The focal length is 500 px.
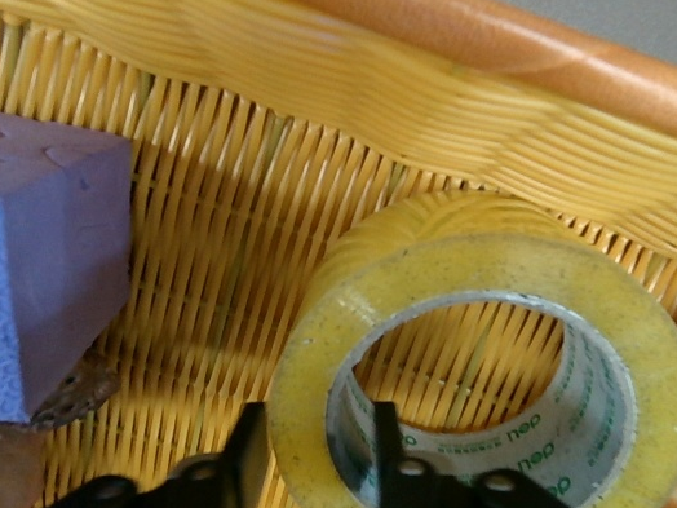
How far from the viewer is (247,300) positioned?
0.17 meters

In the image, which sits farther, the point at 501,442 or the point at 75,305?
the point at 501,442

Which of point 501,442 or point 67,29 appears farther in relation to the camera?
point 501,442

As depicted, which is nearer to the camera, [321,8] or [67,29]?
[321,8]

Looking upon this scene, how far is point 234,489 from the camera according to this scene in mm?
123

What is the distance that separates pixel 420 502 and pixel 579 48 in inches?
3.51

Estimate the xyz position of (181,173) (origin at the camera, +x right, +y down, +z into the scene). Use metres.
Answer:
(-0.049, -0.025, 0.156)

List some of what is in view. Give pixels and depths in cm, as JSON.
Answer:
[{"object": "tape", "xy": [479, 256], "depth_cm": 10.8}, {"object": "purple cube", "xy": [16, 256], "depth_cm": 10.9}, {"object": "tray", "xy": [454, 25], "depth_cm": 7.5}]

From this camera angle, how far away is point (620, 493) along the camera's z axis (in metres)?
0.13

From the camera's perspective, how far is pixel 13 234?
0.350ft

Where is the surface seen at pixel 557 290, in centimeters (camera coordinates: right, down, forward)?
(4.9, 0.8, 10.9)

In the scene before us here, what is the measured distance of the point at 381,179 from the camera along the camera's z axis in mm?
151

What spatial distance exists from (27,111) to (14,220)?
61 mm

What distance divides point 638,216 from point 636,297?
0.03 meters

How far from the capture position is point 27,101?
14.9cm

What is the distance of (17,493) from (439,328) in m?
0.16

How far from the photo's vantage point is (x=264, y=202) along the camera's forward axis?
0.517 ft

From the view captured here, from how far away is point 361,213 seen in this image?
0.16 meters
